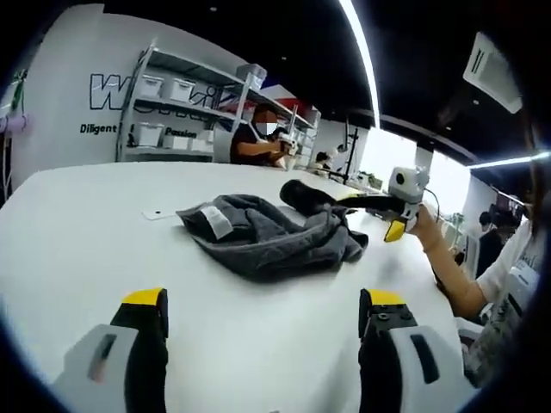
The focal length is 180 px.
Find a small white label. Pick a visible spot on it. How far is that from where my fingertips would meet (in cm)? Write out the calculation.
Where the fingertips would meet: pixel (265, 278), depth ≈ 12.4 cm
Small white label: pixel (220, 225), depth ≈ 26.0 cm
Forward = object depth − fingertip depth = 26.0 − 12.4 = 13.6 cm
Right of the fingertips ≈ -6.8 cm
Down from the fingertips ≈ -2.5 cm
Straight-line distance = √(forward² + right² + down²) = √(13.6² + (-6.8)² + (-2.5)²) = 15.4 cm
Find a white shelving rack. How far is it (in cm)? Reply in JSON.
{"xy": [178, 64], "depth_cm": 148.6}
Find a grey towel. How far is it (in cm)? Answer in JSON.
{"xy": [242, 230], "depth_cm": 28.1}
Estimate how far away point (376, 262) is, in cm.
31.7
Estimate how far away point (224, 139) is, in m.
1.590
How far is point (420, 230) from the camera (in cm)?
28.6
